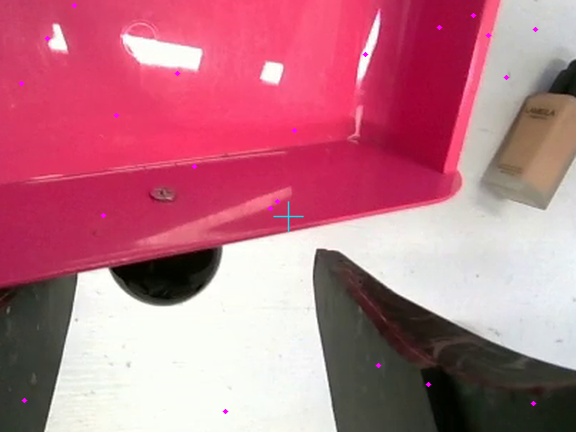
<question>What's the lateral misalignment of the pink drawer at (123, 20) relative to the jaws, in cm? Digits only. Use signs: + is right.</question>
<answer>-1.6</answer>
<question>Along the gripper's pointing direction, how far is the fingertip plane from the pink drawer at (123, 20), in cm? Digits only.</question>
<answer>3.6</answer>
